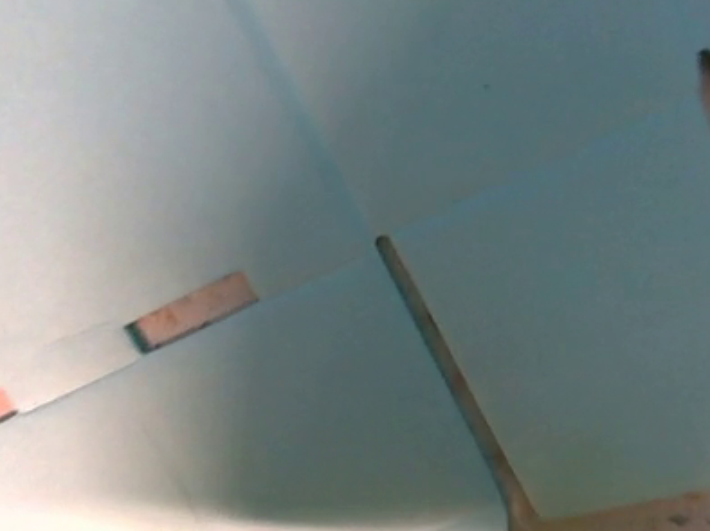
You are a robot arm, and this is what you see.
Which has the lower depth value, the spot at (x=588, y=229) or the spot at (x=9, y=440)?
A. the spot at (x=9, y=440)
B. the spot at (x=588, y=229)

B.

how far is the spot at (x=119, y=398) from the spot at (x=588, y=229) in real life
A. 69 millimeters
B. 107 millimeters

A.

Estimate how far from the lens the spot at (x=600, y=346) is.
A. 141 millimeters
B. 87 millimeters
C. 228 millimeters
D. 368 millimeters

B.

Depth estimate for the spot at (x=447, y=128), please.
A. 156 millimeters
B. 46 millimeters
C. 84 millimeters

C.

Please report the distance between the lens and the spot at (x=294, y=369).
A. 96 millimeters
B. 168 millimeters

A.

